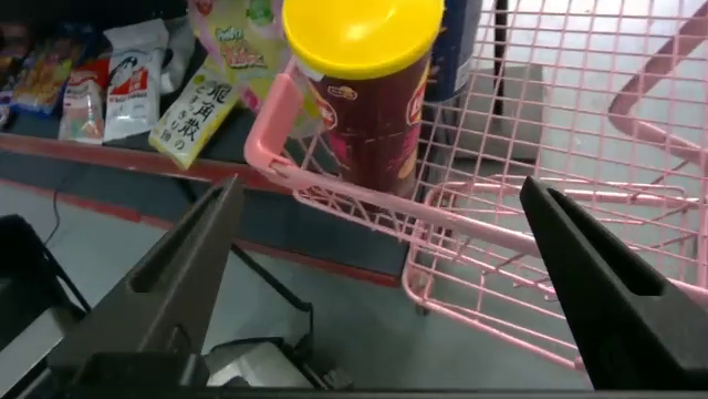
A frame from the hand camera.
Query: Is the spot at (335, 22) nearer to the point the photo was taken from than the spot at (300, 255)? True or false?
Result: True
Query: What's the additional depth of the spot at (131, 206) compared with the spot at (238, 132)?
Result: 24.4 inches
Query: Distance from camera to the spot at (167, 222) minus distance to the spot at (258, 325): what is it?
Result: 6.0 inches
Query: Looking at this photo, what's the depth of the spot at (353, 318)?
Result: 36.9 inches
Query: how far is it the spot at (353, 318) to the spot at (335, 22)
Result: 34.3 inches
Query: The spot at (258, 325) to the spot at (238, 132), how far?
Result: 24.0 inches
